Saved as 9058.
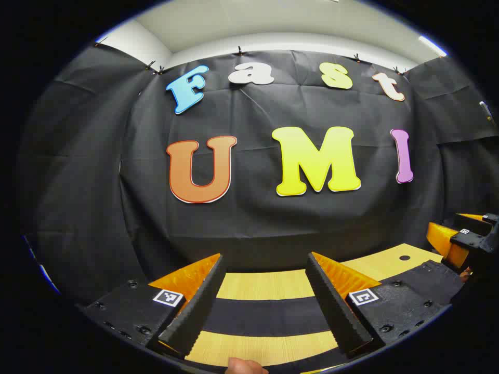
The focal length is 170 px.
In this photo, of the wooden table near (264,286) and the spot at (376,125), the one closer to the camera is the wooden table near (264,286).
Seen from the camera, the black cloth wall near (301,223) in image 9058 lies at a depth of 22 inches.
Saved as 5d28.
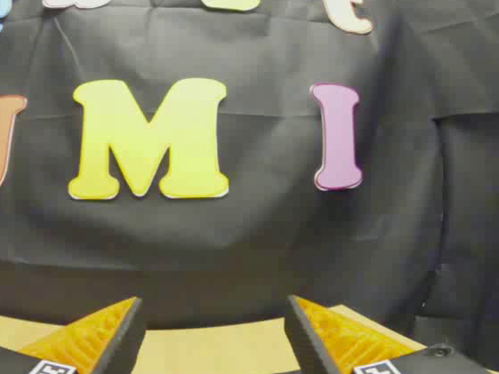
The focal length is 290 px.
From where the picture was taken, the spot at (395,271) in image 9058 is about 15 inches away.
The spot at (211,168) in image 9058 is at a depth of 25 inches.
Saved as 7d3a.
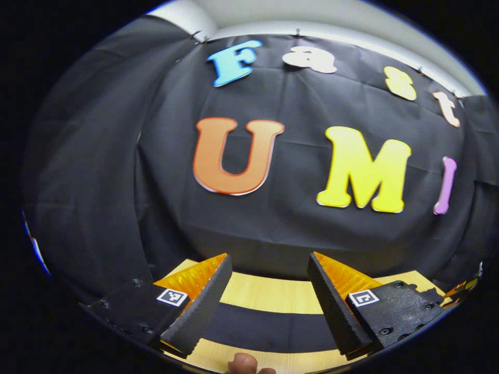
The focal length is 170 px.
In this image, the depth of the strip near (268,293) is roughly 17 inches.
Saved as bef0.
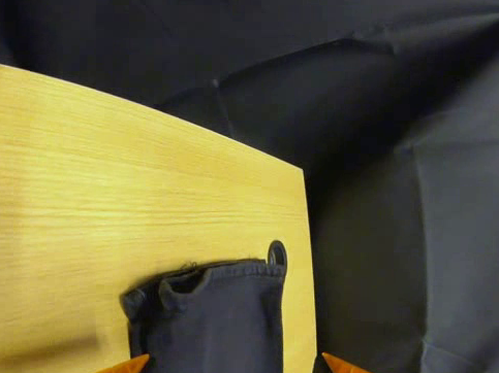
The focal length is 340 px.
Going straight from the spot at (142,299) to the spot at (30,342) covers 3 inches.
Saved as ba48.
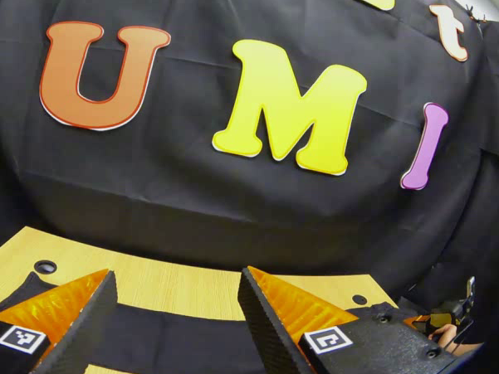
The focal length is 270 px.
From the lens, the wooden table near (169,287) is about 22 inches away.
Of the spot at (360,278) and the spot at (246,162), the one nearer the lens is the spot at (246,162).
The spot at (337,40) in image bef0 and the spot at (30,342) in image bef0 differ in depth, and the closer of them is the spot at (30,342) in image bef0.
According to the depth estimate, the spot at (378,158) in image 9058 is 22 inches from the camera.
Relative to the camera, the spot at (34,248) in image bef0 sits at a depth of 6 inches.
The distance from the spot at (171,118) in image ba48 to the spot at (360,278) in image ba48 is 32 inches.
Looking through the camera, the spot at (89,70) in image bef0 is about 22 inches away.
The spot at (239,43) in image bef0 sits 21 inches from the camera.
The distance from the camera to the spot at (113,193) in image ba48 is 22 inches.
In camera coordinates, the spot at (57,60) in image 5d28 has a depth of 21 inches.
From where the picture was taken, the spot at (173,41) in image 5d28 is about 25 inches away.
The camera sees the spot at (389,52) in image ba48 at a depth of 24 inches.
